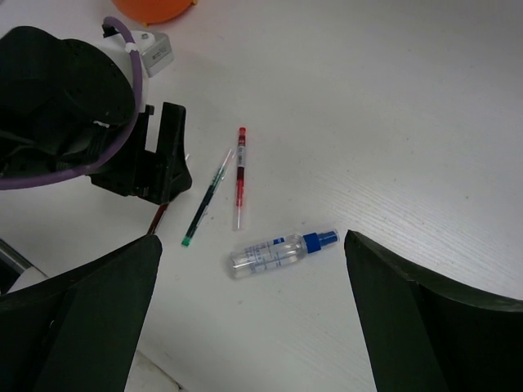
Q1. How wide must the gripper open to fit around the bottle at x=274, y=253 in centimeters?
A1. About 3.2 centimetres across.

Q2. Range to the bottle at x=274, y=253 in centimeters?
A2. It's about 37.2 centimetres away.

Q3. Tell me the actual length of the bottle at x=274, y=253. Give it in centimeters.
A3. I'd say 12.9 centimetres.

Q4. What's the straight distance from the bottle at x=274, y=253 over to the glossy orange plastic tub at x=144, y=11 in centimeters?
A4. roughly 41.0 centimetres

